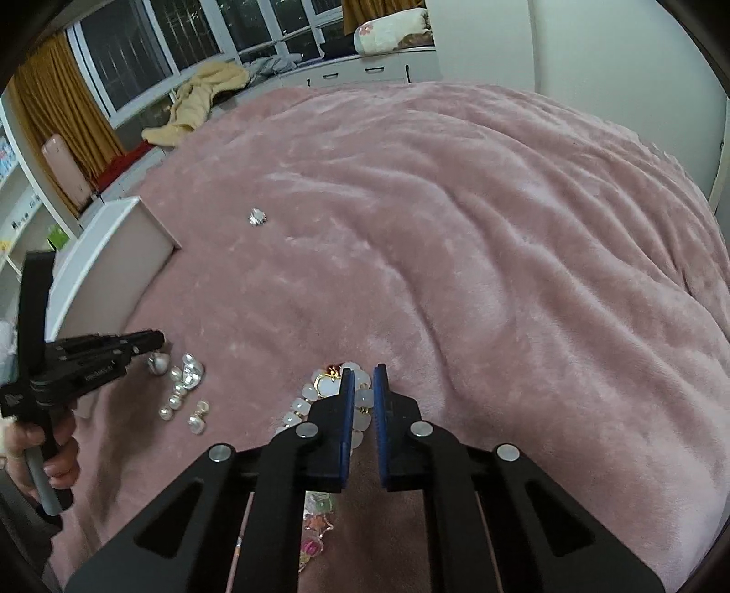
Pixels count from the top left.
How much distance separates the camera from point (334,472) (m)? No need to be exact.
=> 0.06 m.
Estimate depth: point (429,460). Report lengths in m. No need to be exact.
=> 0.06 m.
Check whether the distance from the camera to point (228,99) exceeds 3 m.
=> Nope.
